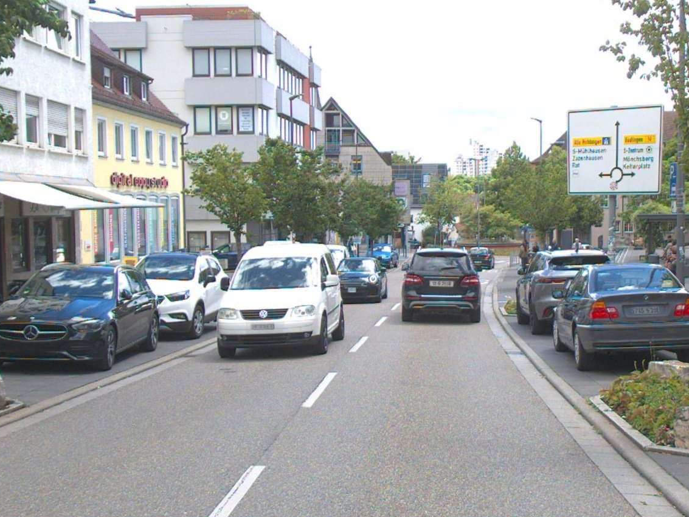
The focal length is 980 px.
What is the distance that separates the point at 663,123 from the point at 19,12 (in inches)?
647

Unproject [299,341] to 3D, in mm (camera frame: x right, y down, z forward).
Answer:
(-724, 1291, 16133)

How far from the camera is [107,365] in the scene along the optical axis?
576 inches

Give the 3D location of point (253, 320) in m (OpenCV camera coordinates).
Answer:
(-1.46, 0.97, 16.15)

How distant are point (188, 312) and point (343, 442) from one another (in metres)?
11.3

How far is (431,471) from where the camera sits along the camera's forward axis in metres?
7.38

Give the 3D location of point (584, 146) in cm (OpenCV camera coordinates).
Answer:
(594, -266, 2393)

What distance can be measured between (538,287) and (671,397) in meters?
9.93

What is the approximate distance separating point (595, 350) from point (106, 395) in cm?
642

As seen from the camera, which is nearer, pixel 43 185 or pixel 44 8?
pixel 44 8

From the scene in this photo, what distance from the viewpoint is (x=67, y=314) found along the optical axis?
46.5ft

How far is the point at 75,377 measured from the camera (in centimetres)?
1396

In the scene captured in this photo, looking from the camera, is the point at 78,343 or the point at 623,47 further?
the point at 78,343

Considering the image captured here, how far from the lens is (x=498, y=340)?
1868 cm

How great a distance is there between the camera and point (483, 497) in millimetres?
6493

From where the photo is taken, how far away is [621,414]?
9.61 metres

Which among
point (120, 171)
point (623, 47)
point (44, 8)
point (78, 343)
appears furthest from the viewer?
point (120, 171)

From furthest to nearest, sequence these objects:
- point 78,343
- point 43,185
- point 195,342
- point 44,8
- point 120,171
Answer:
1. point 120,171
2. point 43,185
3. point 195,342
4. point 78,343
5. point 44,8

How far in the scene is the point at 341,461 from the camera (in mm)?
7783

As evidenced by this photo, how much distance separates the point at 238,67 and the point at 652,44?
58.9 m

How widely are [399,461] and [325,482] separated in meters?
0.99

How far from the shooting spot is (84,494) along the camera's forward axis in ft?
22.7

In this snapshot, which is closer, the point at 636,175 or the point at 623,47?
the point at 623,47
